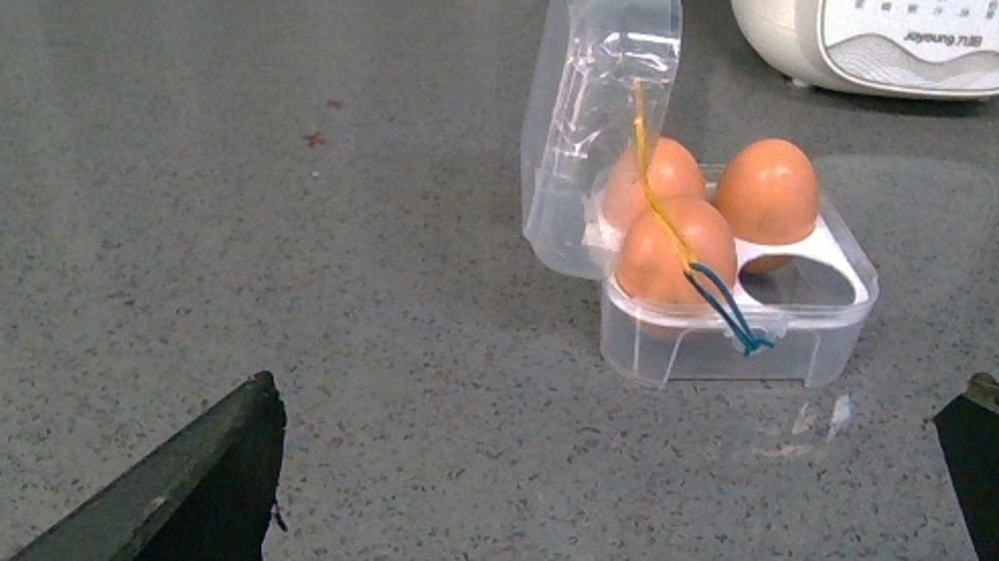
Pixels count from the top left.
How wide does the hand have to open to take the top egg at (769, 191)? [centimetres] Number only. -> 3.8
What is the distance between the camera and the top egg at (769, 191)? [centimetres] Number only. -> 31.1
